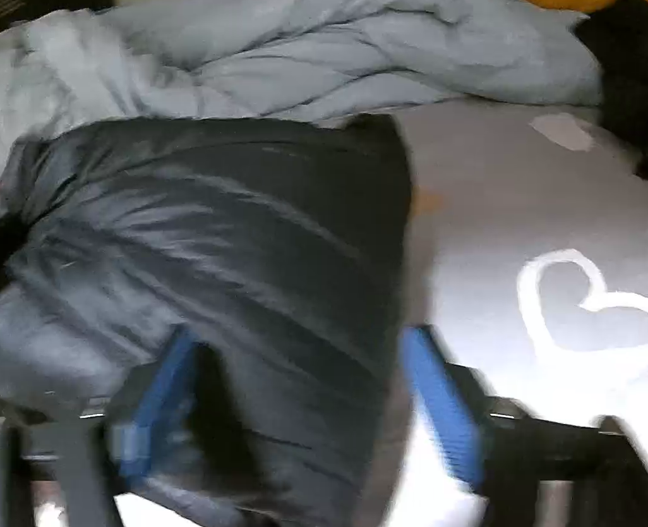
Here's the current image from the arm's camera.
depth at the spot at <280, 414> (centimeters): 13
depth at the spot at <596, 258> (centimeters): 26
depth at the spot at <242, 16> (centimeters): 53
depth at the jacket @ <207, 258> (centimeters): 15
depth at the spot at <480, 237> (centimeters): 31
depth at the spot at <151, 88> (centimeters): 51
